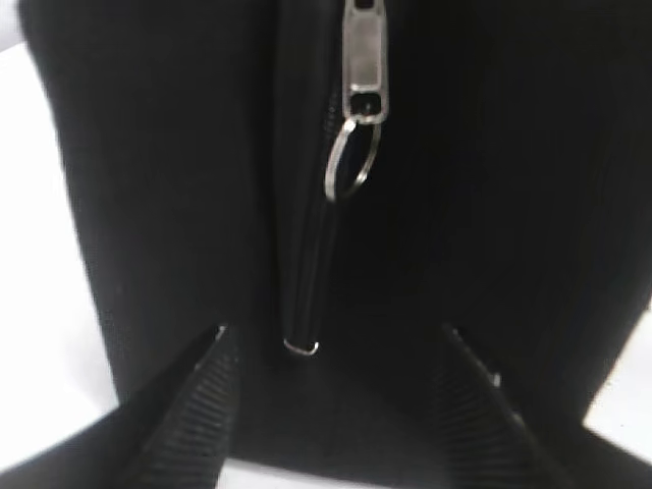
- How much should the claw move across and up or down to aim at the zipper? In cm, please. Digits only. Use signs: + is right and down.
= (0.4, -6.5)
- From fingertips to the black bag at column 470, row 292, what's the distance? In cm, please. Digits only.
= 3.7
